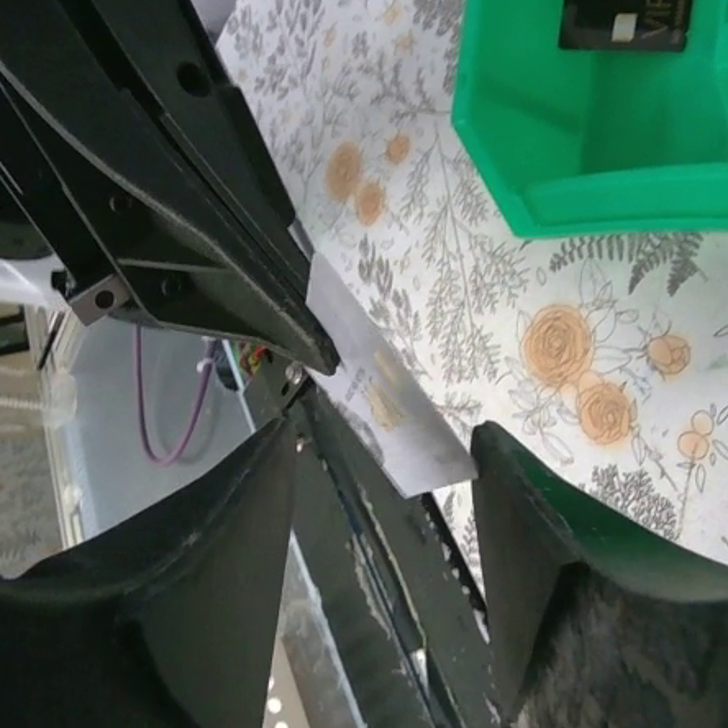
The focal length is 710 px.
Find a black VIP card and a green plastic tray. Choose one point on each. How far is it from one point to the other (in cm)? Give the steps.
Black VIP card: pixel (628, 7), depth ≈ 30.3 cm
Green plastic tray: pixel (623, 140), depth ≈ 32.0 cm
Offset in the image plane ≈ 5.3 cm
Depth offset = 32.0 − 30.3 = 1.7 cm
Straight-line distance = √(offset in the image plane² + depth offset²) = √(5.3² + 1.7²) = 5.6 cm
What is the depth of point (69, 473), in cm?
87.5
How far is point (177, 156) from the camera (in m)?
0.18
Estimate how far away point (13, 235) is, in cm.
30.4
